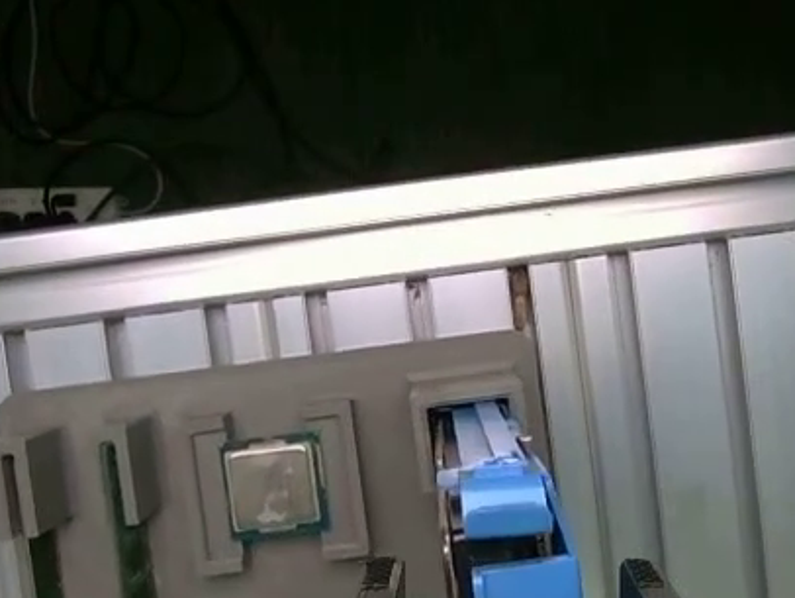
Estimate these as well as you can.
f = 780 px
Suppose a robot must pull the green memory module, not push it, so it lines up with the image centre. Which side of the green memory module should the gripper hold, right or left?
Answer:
right
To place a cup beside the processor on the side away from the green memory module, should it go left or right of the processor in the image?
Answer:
right
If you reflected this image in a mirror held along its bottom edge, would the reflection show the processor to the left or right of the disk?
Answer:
left
